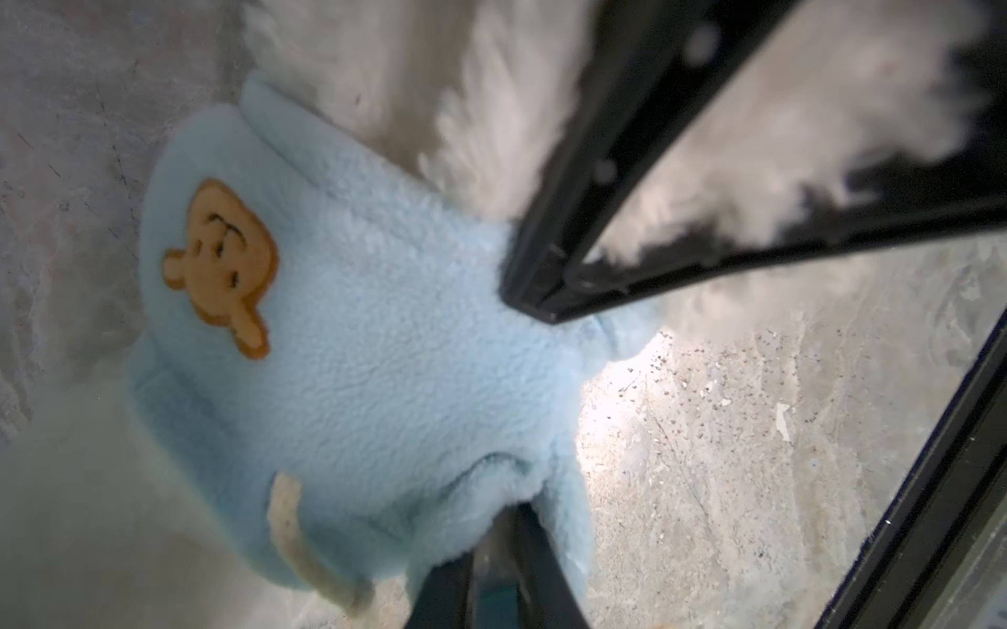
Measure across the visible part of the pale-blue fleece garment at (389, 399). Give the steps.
Actual size ≈ 13.0 cm
Endpoints: (140, 256), (589, 514)
Size in pixels = √((589 - 140)² + (514 - 256)²) = 518 px
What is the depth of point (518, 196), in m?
0.056
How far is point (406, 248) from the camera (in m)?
0.066
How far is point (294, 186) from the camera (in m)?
0.073
